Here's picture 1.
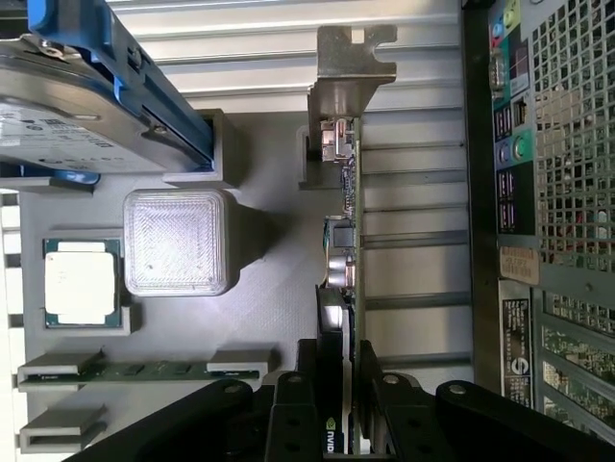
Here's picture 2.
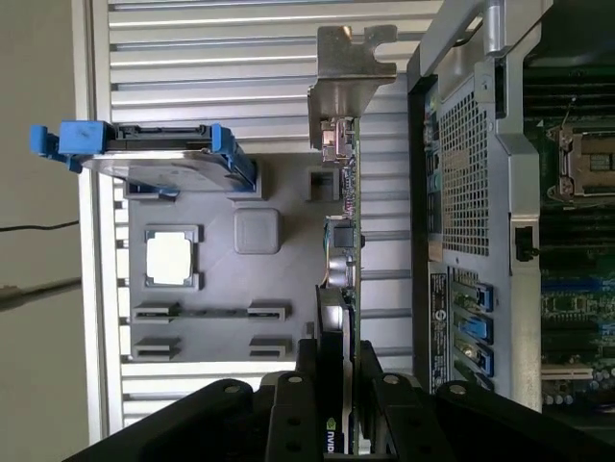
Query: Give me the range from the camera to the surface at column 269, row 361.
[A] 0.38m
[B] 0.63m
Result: A
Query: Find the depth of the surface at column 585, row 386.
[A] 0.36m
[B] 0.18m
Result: A
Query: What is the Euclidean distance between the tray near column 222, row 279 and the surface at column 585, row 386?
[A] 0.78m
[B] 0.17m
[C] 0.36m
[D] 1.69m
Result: C
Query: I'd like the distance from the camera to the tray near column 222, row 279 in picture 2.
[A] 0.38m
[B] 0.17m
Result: A
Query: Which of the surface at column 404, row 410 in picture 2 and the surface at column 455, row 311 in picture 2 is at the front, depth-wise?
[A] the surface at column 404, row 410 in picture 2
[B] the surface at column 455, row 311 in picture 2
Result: A
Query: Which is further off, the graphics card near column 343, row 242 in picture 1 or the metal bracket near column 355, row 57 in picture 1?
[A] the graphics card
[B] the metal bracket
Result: A
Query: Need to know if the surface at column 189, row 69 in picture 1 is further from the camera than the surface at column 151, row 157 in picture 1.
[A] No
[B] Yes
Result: B
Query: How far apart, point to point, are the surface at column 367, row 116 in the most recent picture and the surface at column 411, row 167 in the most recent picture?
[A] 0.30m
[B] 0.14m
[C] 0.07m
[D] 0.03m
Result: C
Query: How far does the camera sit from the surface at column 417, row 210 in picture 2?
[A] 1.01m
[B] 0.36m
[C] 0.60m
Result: B
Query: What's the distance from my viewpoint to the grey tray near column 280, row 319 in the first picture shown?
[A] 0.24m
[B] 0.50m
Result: A
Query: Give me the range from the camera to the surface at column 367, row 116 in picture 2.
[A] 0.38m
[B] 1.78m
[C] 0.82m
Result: A
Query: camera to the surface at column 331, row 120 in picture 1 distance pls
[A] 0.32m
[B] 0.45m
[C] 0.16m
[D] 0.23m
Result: C
